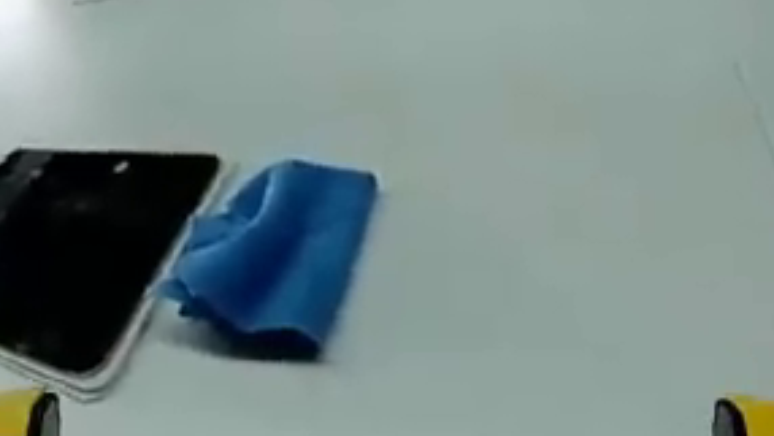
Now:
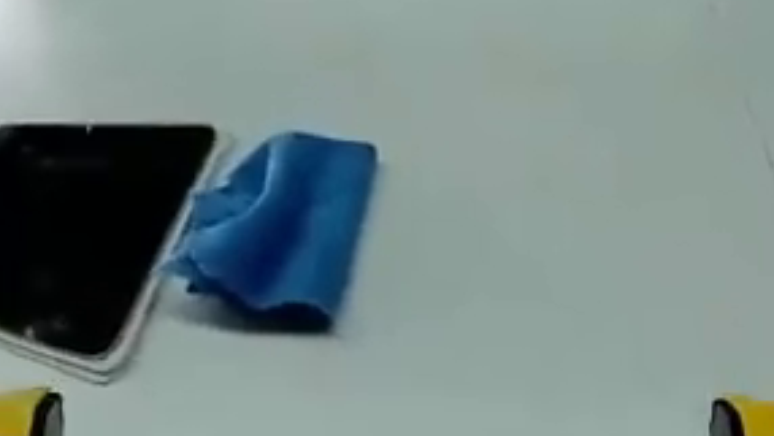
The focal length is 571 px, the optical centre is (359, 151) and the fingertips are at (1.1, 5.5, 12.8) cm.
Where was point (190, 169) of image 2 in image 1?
[193, 195]
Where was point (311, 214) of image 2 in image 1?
[306, 240]
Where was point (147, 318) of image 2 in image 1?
[139, 338]
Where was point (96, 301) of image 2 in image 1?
[89, 319]
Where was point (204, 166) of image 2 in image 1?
[206, 193]
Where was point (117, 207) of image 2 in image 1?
[119, 229]
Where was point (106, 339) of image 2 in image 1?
[97, 357]
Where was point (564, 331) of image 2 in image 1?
[564, 361]
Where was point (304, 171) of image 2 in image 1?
[302, 199]
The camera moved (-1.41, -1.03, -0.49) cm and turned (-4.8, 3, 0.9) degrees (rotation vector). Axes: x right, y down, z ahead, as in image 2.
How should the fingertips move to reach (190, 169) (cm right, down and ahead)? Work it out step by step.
Same point in image 1: (193, 195)
Lens distortion: small
Without the rotation = (193, 195) rotated by (4.8, -3, -0.9) degrees = (161, 150)
Parallax in x = 161 - 190 = -29 px
Pixels from centre = 161 - 359 = -198 px
Depth = (focal length · move right - pixels from centre · move ahead) / parallax = (571 · (-1.41) - (-198) · (-0.49)) / (-29) = (-805.11 - 97.02) / (-29) = -902.13 / (-29) = 31.1 cm
Right of the camera ≈ -9.5 cm
Down from the camera ≈ 1.0 cm
Offset = (right, down, depth) - fingertips = (-9.5, 1.0, 31.1) - (1.1, 5.5, 12.8) = (-10.6, -4.5, 18.3) cm
Would the fingertips close on that exact spot? no
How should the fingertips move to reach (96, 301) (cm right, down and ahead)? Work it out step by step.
Same point in image 1: (89, 319)
Lens distortion: noticeable, but triangulation still works here
Without the rotation = (89, 319) rotated by (4.8, -3, -0.9) degrees = (60, 276)
Parallax in x = 60 - 96 = -36 px
Pixels from centre = 60 - 359 = -299 px
Depth = (focal length · move right - pixels from centre · move ahead) / parallax = (571 · (-1.41) - (-299) · (-0.49)) / (-36) = (-805.11 - 146.51) / (-36) = -951.62 / (-36) = 26.4 cm
Right of the camera ≈ -13.6 cm
Down from the camera ≈ 7.7 cm
Offset = (right, down, depth) - fingertips = (-13.6, 7.7, 26.4) - (1.1, 5.5, 12.8) = (-14.7, 2.2, 13.6) cm
Would the fingertips close on that exact spot? no
